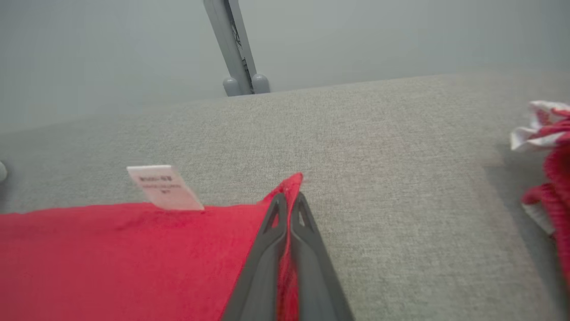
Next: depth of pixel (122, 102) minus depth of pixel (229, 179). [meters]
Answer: 0.471
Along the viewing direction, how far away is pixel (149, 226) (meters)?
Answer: 0.125
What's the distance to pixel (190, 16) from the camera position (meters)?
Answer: 0.448
